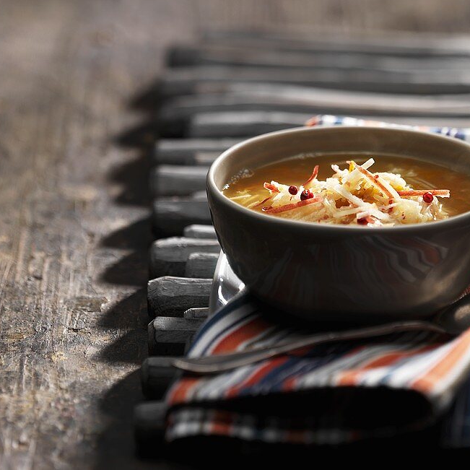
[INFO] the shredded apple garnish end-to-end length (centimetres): 11
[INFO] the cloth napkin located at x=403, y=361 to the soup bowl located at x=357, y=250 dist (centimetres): 6
